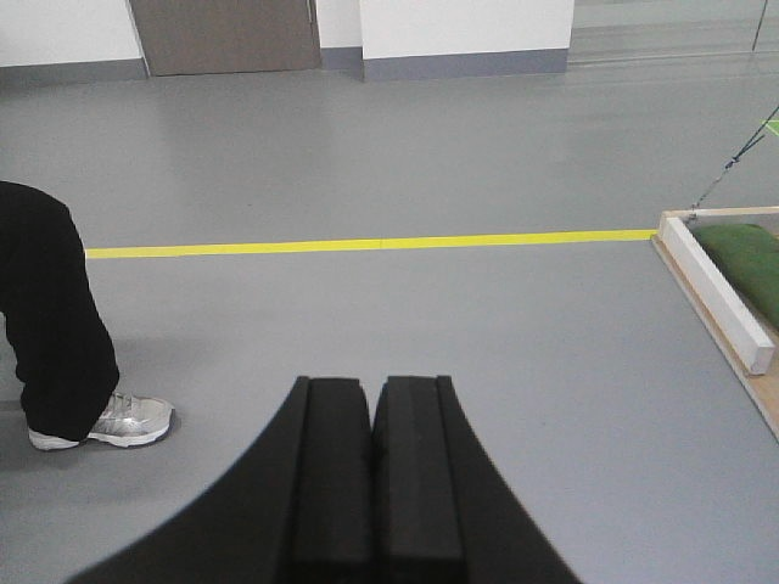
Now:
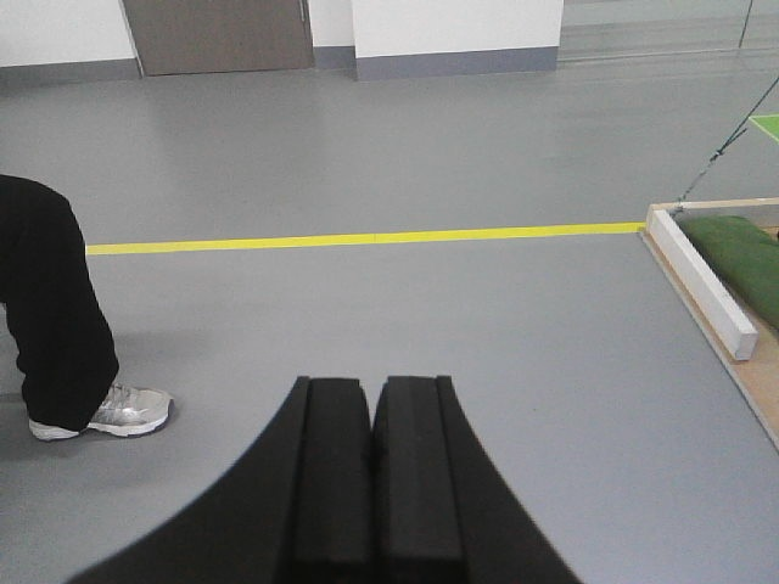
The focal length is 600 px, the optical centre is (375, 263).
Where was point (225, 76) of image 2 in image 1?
[232, 76]
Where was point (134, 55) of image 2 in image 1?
[140, 55]
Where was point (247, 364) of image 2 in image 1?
[251, 372]
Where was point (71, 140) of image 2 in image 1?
[76, 141]
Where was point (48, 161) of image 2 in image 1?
[52, 162]
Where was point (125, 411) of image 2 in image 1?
[126, 421]
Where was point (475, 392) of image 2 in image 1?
[483, 404]
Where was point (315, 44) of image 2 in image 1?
[323, 45]
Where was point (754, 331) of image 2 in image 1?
[770, 345]
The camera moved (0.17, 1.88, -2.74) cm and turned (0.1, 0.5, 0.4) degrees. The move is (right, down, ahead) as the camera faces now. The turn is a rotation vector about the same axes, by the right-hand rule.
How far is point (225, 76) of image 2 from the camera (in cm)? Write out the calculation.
Match in image 1: (232, 76)
Lens distortion: small
Corrected for the turn = (232, 76) rotated by (-0.1, -0.5, -0.4) degrees = (225, 78)
Parallax in y = 78 − 76 = 2 px, too small to triangulate
Depth ≈ 320.5 cm
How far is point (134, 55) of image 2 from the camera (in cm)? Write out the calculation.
Match in image 1: (140, 55)
Lens distortion: small
Corrected for the turn = (140, 55) rotated by (-0.1, -0.5, -0.4) degrees = (133, 57)
Parallax in y = 57 − 55 = 2 px, too small to triangulate
Depth ≈ 322.7 cm
